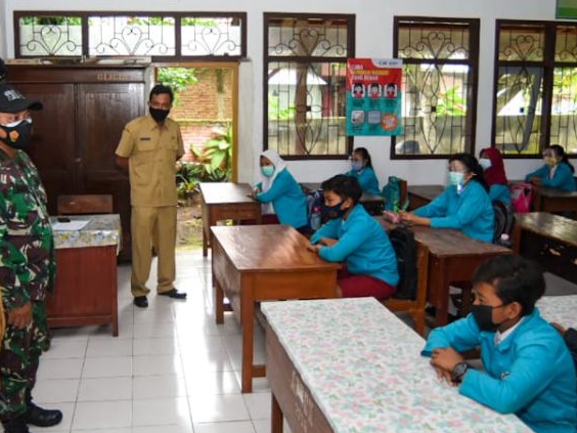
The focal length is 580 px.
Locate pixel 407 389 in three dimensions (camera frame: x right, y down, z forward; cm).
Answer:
(35, 53, 186)

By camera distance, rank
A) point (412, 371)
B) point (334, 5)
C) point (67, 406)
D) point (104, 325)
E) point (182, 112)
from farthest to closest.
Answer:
point (182, 112) > point (334, 5) > point (104, 325) > point (67, 406) > point (412, 371)

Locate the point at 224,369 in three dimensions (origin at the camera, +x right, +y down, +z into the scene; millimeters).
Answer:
(-419, 957, 3635)

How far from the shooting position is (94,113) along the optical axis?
5.26 m

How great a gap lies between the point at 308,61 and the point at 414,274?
3.62 m

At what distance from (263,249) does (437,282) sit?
1.19 metres

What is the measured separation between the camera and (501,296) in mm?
1964

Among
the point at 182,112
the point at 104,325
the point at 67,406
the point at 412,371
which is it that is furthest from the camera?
the point at 182,112

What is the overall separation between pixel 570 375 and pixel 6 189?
89.4 inches

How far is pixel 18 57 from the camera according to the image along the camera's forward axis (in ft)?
18.5

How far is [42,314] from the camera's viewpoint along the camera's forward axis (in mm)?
2763

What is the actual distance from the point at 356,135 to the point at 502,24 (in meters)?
2.16

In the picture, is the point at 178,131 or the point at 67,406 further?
the point at 178,131

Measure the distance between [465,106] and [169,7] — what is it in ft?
12.1

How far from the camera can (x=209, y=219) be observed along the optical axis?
552cm

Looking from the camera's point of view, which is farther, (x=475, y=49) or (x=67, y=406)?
(x=475, y=49)

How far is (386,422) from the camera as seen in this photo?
1.67 metres

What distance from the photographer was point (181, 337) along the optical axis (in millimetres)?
4070

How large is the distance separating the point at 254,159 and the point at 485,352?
4640mm

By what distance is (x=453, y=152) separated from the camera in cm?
728

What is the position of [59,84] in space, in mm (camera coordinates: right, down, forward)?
(-2167, -1250, 5155)

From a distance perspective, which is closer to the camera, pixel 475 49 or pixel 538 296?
pixel 538 296

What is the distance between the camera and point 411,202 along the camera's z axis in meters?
6.84
